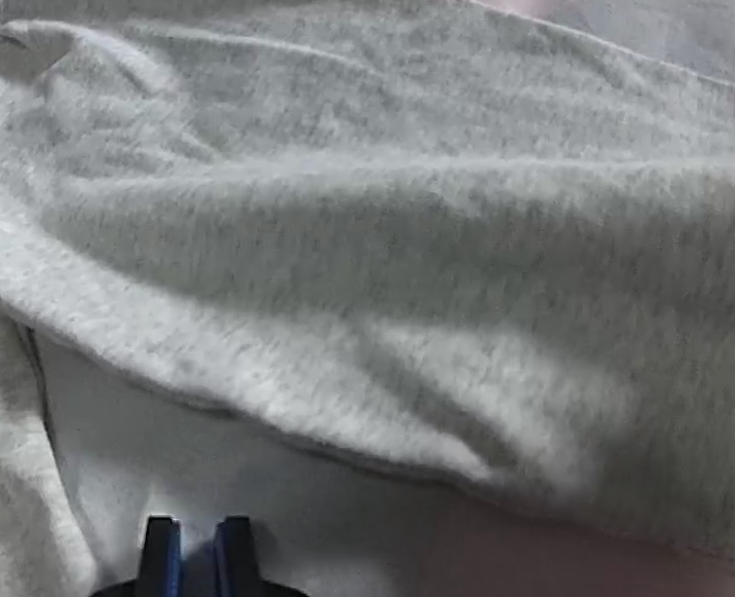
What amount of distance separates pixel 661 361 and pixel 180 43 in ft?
0.573

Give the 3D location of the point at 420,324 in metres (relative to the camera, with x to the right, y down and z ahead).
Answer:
(0.011, 0.005, 0.129)

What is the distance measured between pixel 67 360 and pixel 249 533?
0.246 feet

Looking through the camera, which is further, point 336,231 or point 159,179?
point 159,179

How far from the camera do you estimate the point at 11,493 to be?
0.133 m

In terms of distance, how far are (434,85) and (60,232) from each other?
0.378ft

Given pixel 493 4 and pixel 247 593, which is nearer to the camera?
pixel 247 593

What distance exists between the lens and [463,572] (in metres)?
0.106

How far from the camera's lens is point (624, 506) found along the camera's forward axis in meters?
0.103

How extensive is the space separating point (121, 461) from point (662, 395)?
0.116 metres

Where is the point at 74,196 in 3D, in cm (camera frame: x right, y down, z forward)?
(-8.7, -3.3, 17.5)

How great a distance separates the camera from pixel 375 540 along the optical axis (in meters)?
0.112

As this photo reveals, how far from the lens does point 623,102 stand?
0.467ft

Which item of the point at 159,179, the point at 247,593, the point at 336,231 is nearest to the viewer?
the point at 247,593

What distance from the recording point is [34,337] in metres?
0.154

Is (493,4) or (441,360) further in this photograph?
(493,4)

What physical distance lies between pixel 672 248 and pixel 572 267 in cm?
2.1

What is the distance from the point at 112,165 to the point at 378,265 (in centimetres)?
9.5

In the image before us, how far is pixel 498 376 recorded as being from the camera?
120 mm

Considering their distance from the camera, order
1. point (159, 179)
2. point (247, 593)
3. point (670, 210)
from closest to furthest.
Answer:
1. point (247, 593)
2. point (670, 210)
3. point (159, 179)

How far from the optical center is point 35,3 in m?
0.214

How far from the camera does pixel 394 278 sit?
0.134m

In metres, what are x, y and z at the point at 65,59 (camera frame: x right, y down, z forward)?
(-0.108, -0.095, 0.208)
